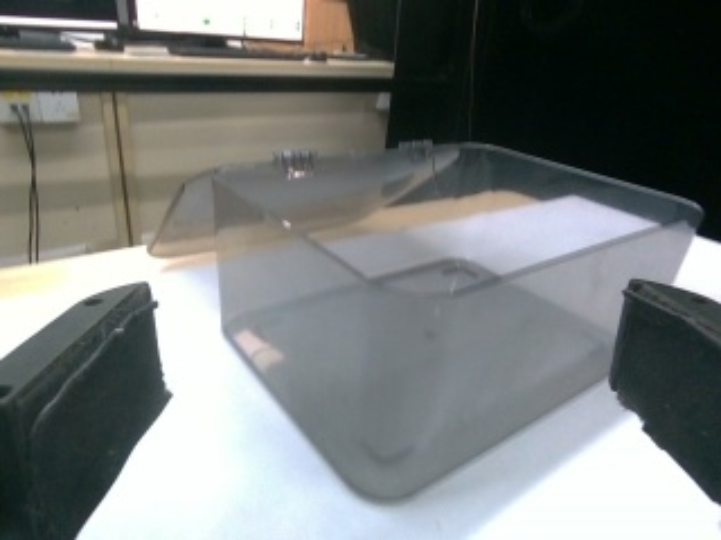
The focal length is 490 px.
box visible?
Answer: yes
